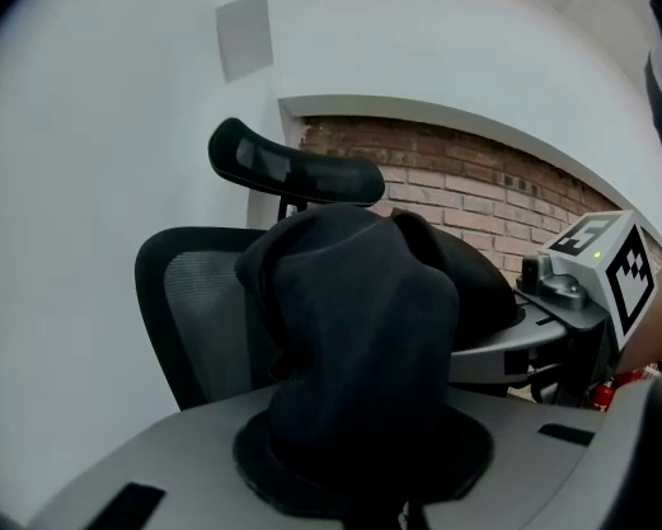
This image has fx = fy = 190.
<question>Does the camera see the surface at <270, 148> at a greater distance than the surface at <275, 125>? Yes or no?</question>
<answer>No</answer>
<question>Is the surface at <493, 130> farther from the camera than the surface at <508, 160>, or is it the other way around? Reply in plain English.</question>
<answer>Of the surface at <493, 130> and the surface at <508, 160>, the one sitting further away is the surface at <508, 160>.</answer>
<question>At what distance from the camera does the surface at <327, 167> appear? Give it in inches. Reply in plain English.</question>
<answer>The camera sees the surface at <327, 167> at a depth of 16.2 in.</answer>
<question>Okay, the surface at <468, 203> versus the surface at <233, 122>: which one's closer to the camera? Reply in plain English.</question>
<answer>In this photo, of the surface at <468, 203> and the surface at <233, 122>, the one closer to the camera is the surface at <233, 122>.</answer>
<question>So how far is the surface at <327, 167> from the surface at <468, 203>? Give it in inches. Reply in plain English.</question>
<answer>The Euclidean distance from the surface at <327, 167> to the surface at <468, 203> measures 18.3 in.</answer>
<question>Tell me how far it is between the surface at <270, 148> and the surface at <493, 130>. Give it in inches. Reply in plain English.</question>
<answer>Straight-line distance, the surface at <270, 148> to the surface at <493, 130>: 25.1 in.</answer>
